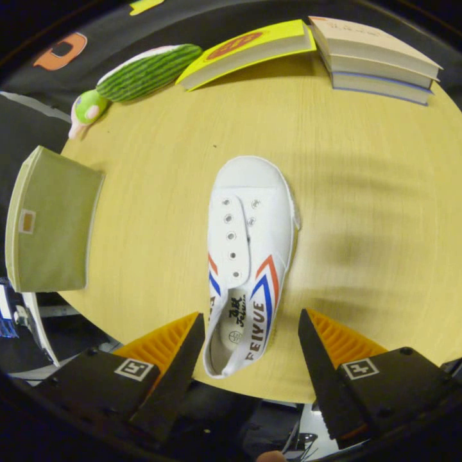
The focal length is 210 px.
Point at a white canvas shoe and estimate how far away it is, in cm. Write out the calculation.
Pixel: (253, 215)
Edges: (207, 265), (288, 270)
Size in pixels = √((288 − 207)² + (270 − 265)²) = 81 px
Actual size ≈ 7.2 cm
Distance = focal length × actual size ÷ size in pixels = 210 × 7.2 ÷ 81 = 18.7 cm
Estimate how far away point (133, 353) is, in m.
0.08
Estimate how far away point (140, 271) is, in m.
0.27
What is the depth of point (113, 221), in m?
0.30
